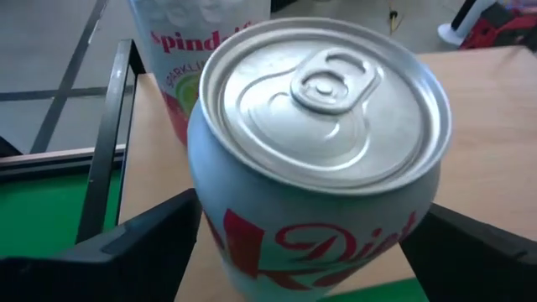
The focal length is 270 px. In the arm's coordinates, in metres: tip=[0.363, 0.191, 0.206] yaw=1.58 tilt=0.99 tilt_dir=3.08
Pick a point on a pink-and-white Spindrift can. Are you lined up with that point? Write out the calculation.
Pink-and-white Spindrift can: at (197, 50)
Where the gripper would land, going straight down: (296, 201)
Error right in the picture ≈ -0.045 m
Error up in the picture ≈ 0.054 m
Picture right, in the arm's axes = (cos(yaw), sin(yaw)) = (cos(1.58), sin(1.58)) = (-0.009, 1.000)
Picture up, in the arm's axes = (-sin(yaw), cos(yaw)) = (-1.000, -0.009)
Move = error right × picture right + error up × picture up = -0.045 × (-0.009, 1.000) + 0.054 × (-1.000, -0.009) = (-0.054, -0.045) m
New position = tip + move = (0.363, 0.191) + (-0.054, -0.045) = (0.309, 0.146) m
Length of the move = √((-0.054)² + (-0.045)²) = 0.070 m
Lined up (within 0.02 m)? 0.070 ≥ 0.02, so no
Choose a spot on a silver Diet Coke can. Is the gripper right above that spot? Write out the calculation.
Silver Diet Coke can: at (323, 152)
Where the gripper would land, going straight down: (296, 201)
Error right in the picture ≈ -0.004 m
Error up in the picture ≈ -0.014 m, ignoring height (the point only appears above the landing spot because of the viewpoint)
Picture right, in the arm's axes = (cos(yaw), sin(yaw)) = (cos(1.58), sin(1.58)) = (-0.009, 1.000)
Picture up, in the arm's axes = (-sin(yaw), cos(yaw)) = (-1.000, -0.009)
Move = error right × picture right + error up × picture up = -0.004 × (-0.009, 1.000) + (-0.014) × (-1.000, -0.009) = (0.014, -0.004) m
New position = tip + move = (0.363, 0.191) + (0.014, -0.004) = (0.377, 0.187) m
Length of the move = √(0.014² + (-0.004)²) = 0.015 m
Lined up (within 0.02 m)? 0.015 < 0.02, so yes
